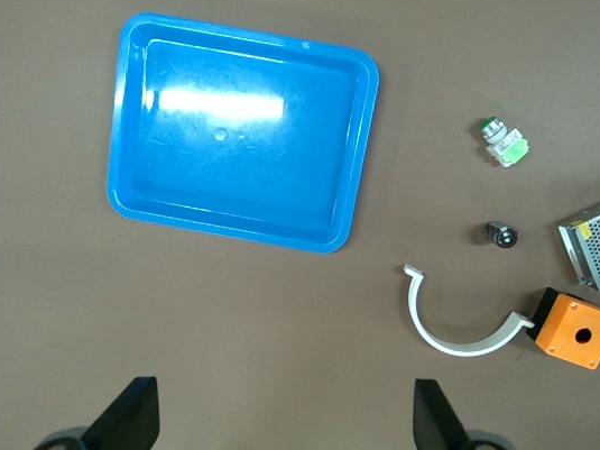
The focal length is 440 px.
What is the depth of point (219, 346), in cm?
65.1
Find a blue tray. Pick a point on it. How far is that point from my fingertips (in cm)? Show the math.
Where the fingertips would meet: pixel (285, 403), depth ≈ 16.4 cm
Blue tray: pixel (240, 127), depth ≈ 58.7 cm
Forward = object depth - fingertip depth = 58.7 - 16.4 = 42.3 cm
Right of the fingertips ≈ -8.8 cm
Down from the fingertips ≈ -21.4 cm
Distance = √(forward² + right² + down²) = √(42.3² + (-8.8)² + (-21.4)²) = 48.2 cm
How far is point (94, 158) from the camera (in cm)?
60.2
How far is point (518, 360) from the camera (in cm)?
63.9
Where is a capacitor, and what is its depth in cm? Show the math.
Location: (497, 231)
Edge pixels: (484, 226), (515, 242)
Span in pixels = √((515 - 484)² + (242 - 226)²) = 35 px
Physical span ≈ 4.5 cm
Distance from the camera = focal length × physical span / span in pixels = 440 × 4.5 / 35 = 56.6 cm
